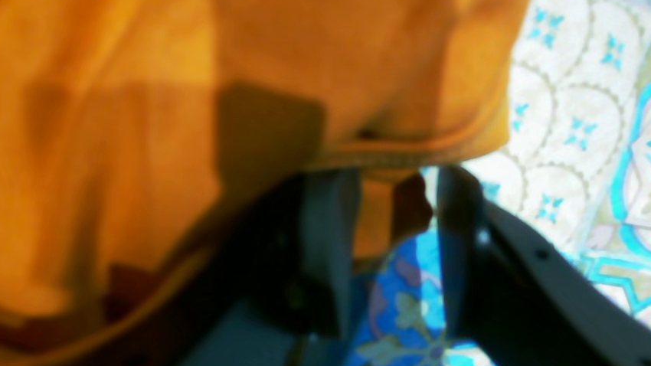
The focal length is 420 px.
Q1. Could you estimate how far the shirt near column 125, row 93 is from the camera? Use inches. Round it. Use a full sentence.
A1. The estimated depth of the shirt near column 125, row 93 from the camera is 4in.

Q2. How far does the camera sit from the spot at pixel column 469, row 233? Use inches. Round it. Use a full sentence.
A2. Along the camera's viewing axis, the spot at pixel column 469, row 233 is 3in out.

Q3. Determine the distance from the spot at pixel column 405, row 288 to the shirt near column 125, row 93. Use inches. Round it. Use a full sentence.
A3. Measured point to point, the spot at pixel column 405, row 288 and the shirt near column 125, row 93 are 4in apart.

Q4. how about the spot at pixel column 440, row 354, is it farther than 4in from the camera
Reply YES or NO.
A4. YES

